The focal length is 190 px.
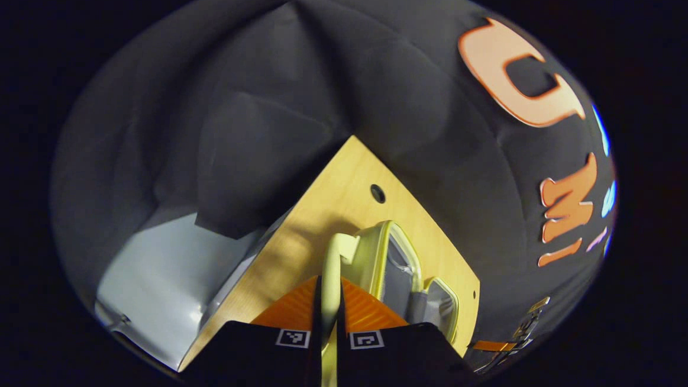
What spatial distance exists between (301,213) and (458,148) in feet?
1.353

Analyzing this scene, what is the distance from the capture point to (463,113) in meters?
0.336

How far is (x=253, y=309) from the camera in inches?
6.44

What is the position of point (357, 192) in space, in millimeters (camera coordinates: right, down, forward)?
(30, -2, 436)

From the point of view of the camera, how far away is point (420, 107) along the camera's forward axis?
1.240 feet

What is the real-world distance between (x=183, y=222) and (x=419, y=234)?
3.920ft

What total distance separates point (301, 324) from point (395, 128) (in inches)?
19.05

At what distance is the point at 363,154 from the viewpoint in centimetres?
53.9

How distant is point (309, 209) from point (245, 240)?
2.990ft

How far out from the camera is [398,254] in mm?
288

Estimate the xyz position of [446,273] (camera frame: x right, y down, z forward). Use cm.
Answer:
(36.6, 31.3, 54.0)

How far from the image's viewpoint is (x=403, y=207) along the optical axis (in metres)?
0.541

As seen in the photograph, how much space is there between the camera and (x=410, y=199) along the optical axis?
59.1 cm

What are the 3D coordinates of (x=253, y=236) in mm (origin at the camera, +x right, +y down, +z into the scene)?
(-552, 298, 1037)

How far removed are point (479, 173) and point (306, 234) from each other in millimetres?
476

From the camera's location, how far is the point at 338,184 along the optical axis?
406mm

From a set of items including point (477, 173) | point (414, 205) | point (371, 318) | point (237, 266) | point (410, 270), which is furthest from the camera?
point (237, 266)

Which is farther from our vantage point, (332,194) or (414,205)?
(414,205)

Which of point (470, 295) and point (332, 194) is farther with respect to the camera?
point (470, 295)

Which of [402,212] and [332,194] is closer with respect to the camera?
[332,194]

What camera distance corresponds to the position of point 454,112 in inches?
13.62

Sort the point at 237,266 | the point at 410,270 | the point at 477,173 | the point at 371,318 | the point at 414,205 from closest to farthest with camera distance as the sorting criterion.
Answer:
the point at 371,318, the point at 410,270, the point at 477,173, the point at 414,205, the point at 237,266

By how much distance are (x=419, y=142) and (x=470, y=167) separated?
0.530ft
